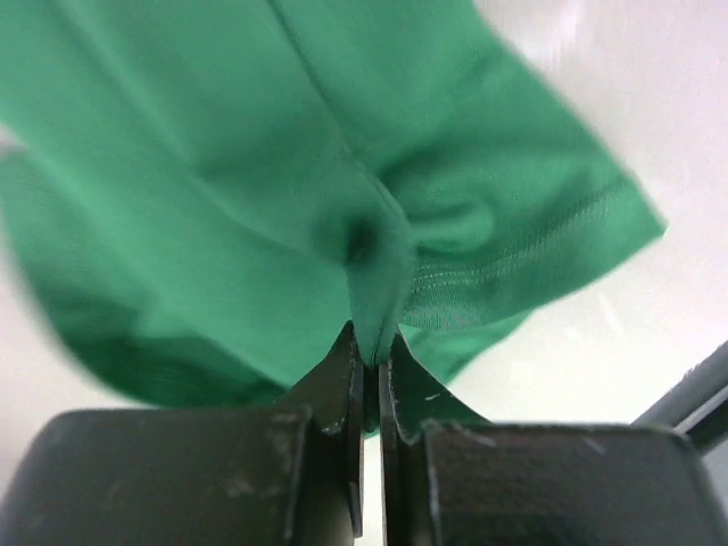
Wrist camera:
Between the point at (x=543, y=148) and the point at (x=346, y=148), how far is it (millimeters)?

It's about 64 mm.

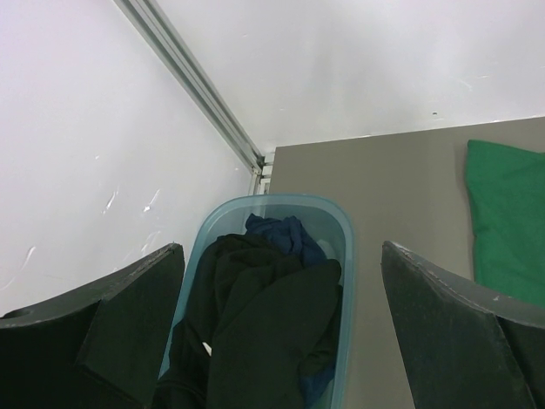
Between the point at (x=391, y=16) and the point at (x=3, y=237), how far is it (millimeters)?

It's about 472 mm.

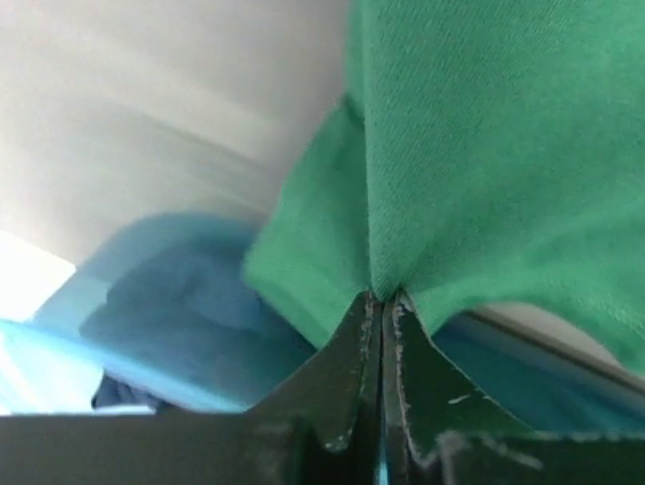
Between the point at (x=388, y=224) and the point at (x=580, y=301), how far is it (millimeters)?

It's about 82 mm.

